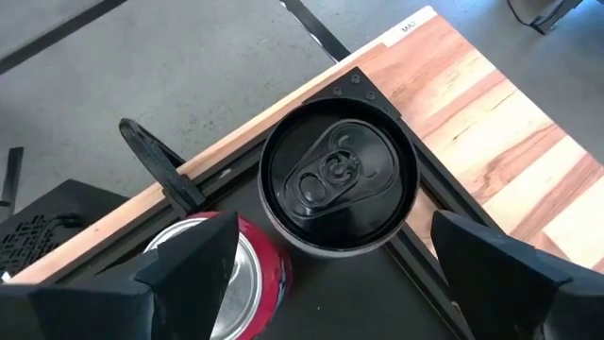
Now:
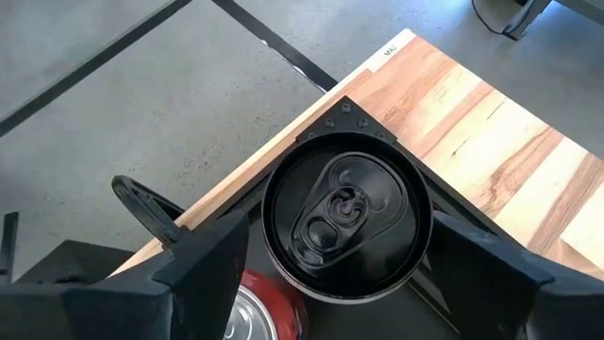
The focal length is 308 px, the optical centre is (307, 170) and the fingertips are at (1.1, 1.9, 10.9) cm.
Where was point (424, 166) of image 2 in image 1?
[422, 144]
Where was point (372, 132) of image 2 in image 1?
[378, 105]
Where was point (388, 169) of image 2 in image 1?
[386, 141]
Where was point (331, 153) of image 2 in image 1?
[334, 117]
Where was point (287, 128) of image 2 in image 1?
[294, 94]
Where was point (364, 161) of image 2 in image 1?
[365, 130]
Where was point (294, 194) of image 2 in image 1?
[293, 149]
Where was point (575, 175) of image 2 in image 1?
[569, 173]
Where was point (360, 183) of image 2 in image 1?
[356, 150]
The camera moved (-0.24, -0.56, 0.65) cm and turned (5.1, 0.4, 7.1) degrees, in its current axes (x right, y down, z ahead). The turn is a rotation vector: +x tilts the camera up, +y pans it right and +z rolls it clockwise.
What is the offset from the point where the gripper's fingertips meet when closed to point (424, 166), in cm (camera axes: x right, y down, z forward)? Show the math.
Same point in image 1: (422, 144)
Lens distortion: small
Without the rotation = (422, 144) rotated by (-5.1, -0.4, -7.1) degrees = (417, 158)
Parallax in y = 158 - 166 = -8 px, too small to triangulate
Depth by eye ≈ 24.5 cm
Right of the camera = (x - centre x) * depth / focal length = (424 - 307) * 24.5 / 308 = 9.3 cm
Down from the camera = (y - centre y) * depth / focal length = (166 - 170) * 24.5 / 308 = -0.3 cm
From the fingertips = (right, down, depth) - fingertips = (9.3, -0.3, 24.5) - (1.1, 1.9, 10.9) = (8.2, -2.2, 13.6) cm
Would the fingertips close on that exact spot? no
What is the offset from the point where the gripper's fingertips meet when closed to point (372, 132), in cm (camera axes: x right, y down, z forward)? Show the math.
Same point in image 1: (378, 105)
Lens distortion: small
Without the rotation = (378, 105) rotated by (-5.1, -0.4, -7.1) degrees = (368, 125)
Parallax in y = 125 - 132 = -7 px, too small to triangulate
Depth by eye ≈ 25.4 cm
Right of the camera = (x - centre x) * depth / focal length = (372 - 307) * 25.4 / 308 = 5.4 cm
Down from the camera = (y - centre y) * depth / focal length = (132 - 170) * 25.4 / 308 = -3.1 cm
From the fingertips = (right, down, depth) - fingertips = (5.4, -3.1, 25.4) - (1.1, 1.9, 10.9) = (4.3, -5.0, 14.5) cm
Would the fingertips close on that exact spot? no
